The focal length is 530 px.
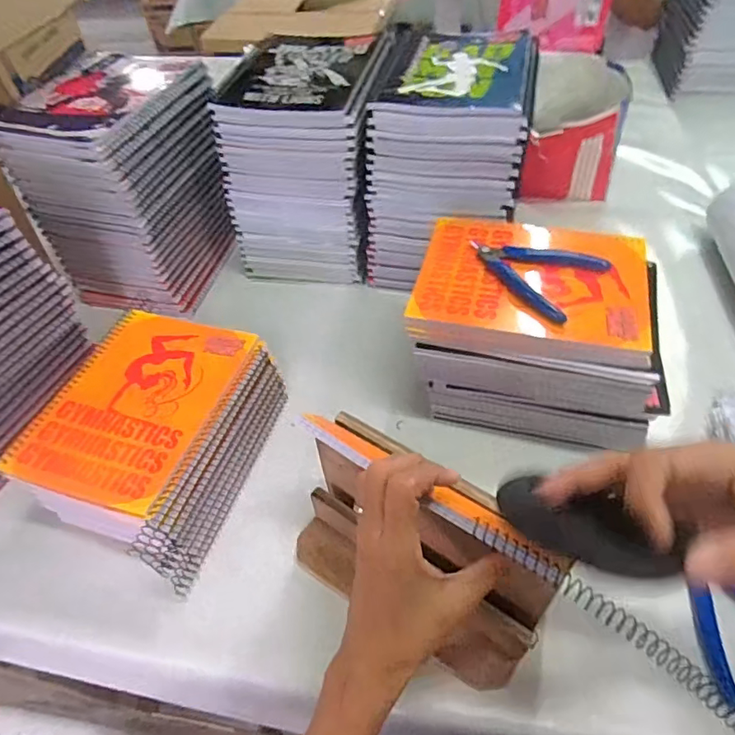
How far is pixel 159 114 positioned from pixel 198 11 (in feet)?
3.847

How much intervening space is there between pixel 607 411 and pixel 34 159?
1.995 ft

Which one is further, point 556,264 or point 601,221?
point 601,221

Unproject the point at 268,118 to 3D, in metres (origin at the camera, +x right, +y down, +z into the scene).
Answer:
(-0.101, -0.254, 0.537)

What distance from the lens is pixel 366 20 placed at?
4.025ft

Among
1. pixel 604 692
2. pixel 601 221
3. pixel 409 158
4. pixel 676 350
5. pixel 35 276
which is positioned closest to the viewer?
pixel 604 692

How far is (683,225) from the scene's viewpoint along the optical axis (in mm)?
701

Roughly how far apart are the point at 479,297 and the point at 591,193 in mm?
400

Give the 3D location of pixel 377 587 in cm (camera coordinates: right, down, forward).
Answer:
(0.6, 13.1, 31.3)

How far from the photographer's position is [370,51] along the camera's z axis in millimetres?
585

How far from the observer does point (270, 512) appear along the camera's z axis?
1.587 ft

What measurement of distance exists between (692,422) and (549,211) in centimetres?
43.7

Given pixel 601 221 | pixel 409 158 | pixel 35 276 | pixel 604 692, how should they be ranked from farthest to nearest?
pixel 601 221 > pixel 409 158 > pixel 35 276 > pixel 604 692

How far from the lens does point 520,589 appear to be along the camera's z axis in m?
0.381

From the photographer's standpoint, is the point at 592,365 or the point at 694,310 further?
the point at 694,310

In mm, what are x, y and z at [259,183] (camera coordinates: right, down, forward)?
(-122, -209, 598)

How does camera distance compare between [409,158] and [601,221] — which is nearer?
[409,158]

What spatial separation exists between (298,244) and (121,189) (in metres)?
0.205

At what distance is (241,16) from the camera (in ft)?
3.896

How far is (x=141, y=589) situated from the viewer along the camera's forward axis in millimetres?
441

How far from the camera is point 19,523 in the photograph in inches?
19.37

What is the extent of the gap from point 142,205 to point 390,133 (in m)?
0.269

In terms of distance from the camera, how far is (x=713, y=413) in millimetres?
513
